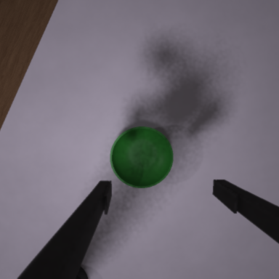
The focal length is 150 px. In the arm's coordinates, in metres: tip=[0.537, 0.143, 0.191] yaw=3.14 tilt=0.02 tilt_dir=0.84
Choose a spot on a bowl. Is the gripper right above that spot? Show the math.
Bowl: pixel (141, 157)
Going straight down, the gripper lands at: (147, 154)
Error right in the picture ≈ -0.009 m
Error up in the picture ≈ -0.004 m
Picture right, in the arm's axes = (cos(yaw), sin(yaw)) = (cos(3.14), sin(3.14)) = (-1.000, 0.002)
Picture up, in the arm's axes = (-sin(yaw), cos(yaw)) = (-0.002, -1.000)
Move = error right × picture right + error up × picture up = -0.009 × (-1.000, 0.002) + (-0.004) × (-0.002, -1.000) = (0.009, 0.004) m
Target = tip + move = (0.537, 0.143) + (0.009, 0.004) = (0.546, 0.147) m
Distance to move = √(0.009² + 0.004²) = 0.010 m
Lined up (within 0.02 m)? 0.010 < 0.02, so yes
